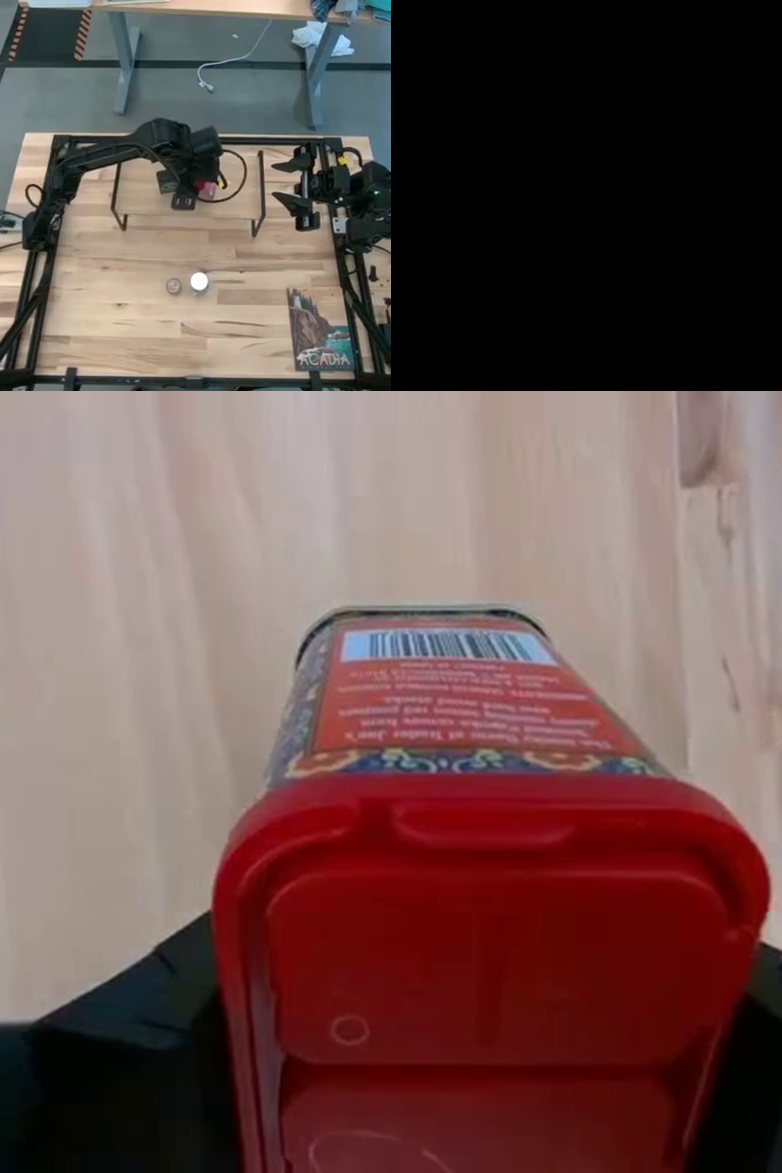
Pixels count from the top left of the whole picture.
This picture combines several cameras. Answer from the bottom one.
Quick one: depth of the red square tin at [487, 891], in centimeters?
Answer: 5.6 cm.
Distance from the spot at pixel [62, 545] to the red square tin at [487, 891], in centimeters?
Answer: 32.5 cm.
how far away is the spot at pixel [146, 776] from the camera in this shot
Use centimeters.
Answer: 31.8 cm.
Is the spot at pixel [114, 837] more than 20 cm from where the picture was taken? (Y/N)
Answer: Y.
